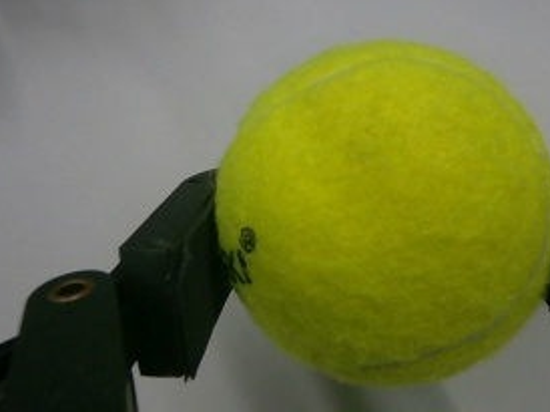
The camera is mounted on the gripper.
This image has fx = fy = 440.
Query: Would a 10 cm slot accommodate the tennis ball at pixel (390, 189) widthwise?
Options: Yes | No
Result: Yes
